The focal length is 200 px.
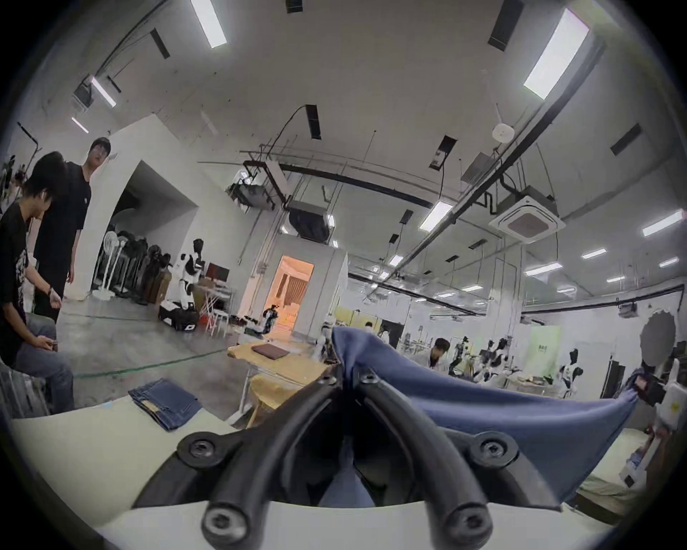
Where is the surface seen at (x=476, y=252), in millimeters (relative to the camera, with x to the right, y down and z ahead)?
(5819, -996, 7725)

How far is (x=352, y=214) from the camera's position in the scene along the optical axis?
8.435 m

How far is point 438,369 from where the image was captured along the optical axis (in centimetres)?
235.2

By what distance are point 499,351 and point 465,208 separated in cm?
301.5

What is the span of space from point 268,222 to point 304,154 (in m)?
2.410

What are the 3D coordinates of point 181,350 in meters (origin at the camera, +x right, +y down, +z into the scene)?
(-2.167, 1.000, 2.048)

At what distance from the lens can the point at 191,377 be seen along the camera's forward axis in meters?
1.610

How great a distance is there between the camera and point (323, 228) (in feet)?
18.654

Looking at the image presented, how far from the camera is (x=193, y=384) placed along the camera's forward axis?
1.518 m

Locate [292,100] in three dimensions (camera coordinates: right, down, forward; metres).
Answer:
(-1.231, -4.170, 3.576)

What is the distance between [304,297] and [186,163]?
16.107 feet

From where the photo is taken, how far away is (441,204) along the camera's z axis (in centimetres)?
318.6

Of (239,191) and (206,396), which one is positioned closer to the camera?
(206,396)

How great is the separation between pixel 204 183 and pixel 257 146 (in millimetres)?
2795

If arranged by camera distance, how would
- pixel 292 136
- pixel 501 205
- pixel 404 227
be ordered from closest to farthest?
pixel 501 205, pixel 292 136, pixel 404 227

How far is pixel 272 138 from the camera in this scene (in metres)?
5.058

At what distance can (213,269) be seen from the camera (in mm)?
4390

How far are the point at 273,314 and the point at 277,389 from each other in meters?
1.986

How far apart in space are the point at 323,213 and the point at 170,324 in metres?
4.240

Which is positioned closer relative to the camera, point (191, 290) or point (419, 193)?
point (191, 290)

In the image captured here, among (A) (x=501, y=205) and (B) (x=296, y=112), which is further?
(B) (x=296, y=112)

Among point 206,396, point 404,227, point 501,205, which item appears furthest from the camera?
point 404,227

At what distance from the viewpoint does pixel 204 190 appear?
3778 mm
